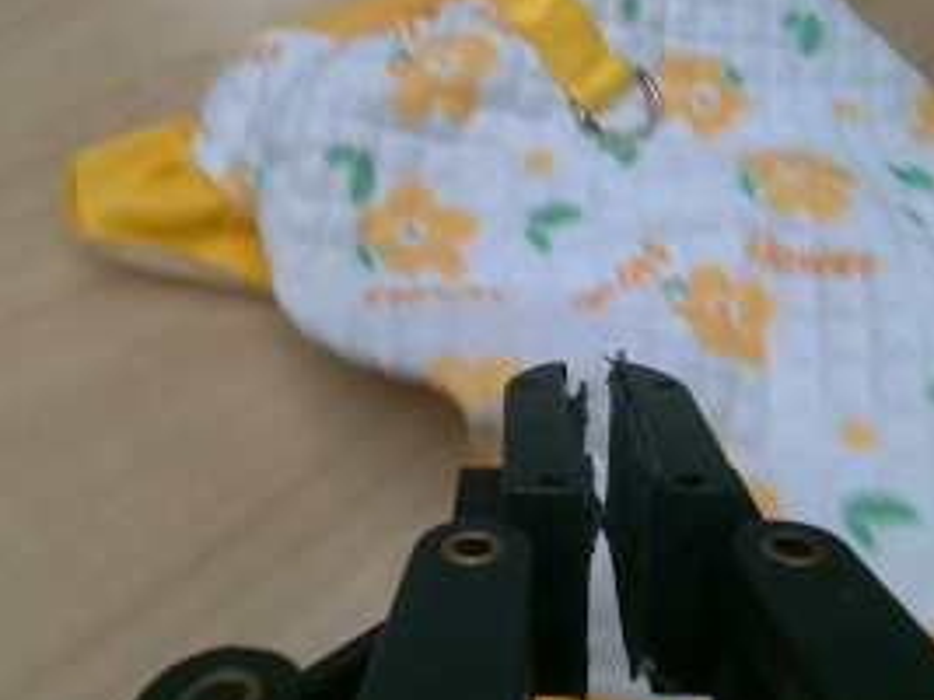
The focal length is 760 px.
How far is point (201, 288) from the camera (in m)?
0.194
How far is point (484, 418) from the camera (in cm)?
14.7
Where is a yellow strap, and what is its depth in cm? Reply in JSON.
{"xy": [529, 1], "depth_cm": 20.6}
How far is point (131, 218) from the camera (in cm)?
18.8
